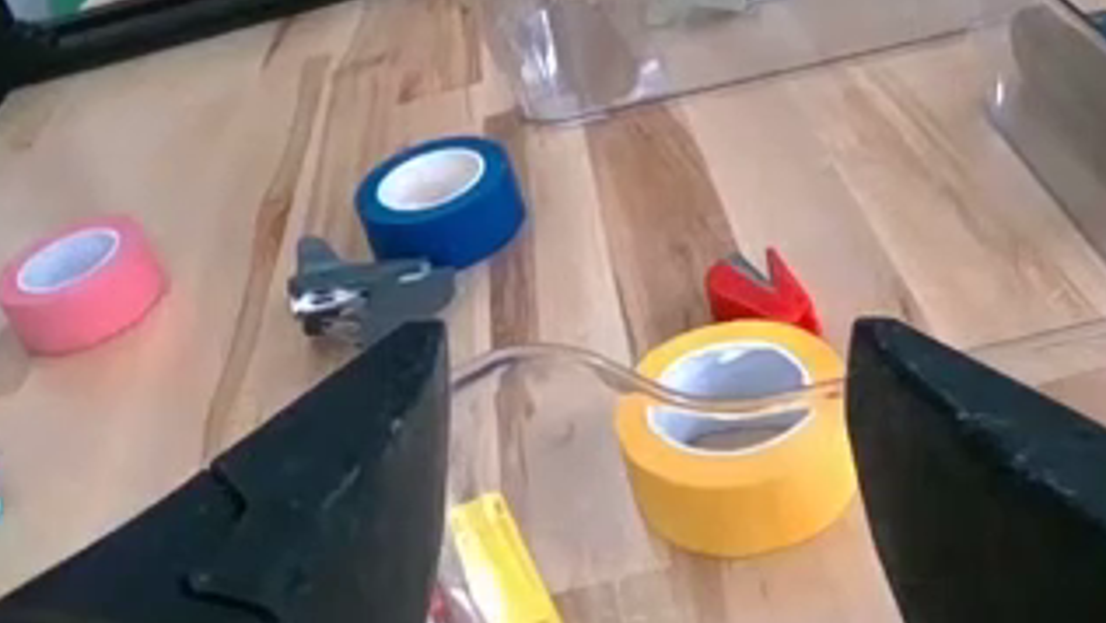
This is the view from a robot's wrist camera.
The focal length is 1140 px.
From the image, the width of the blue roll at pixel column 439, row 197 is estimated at 5.6 centimeters.
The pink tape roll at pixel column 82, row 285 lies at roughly 43.0 centimeters from the camera.
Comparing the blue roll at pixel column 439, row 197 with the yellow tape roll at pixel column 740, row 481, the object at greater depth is the blue roll.
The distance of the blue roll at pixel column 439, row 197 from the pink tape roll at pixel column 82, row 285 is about 13.9 centimeters.
